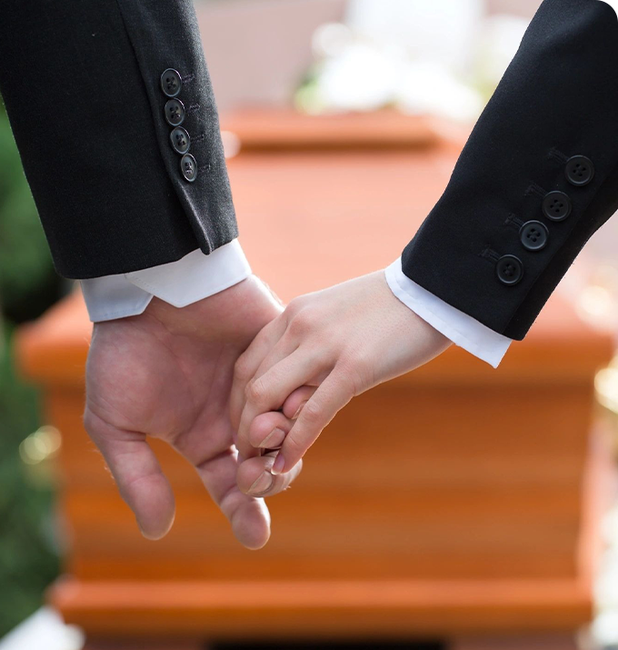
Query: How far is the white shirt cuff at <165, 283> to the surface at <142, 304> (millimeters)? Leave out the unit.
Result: 20
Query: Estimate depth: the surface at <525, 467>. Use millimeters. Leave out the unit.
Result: 1055
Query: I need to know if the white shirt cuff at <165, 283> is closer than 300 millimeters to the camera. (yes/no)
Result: No
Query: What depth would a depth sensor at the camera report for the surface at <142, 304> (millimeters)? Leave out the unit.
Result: 750
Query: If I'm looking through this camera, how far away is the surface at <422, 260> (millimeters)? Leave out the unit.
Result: 680
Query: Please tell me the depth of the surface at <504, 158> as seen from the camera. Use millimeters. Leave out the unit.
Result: 661
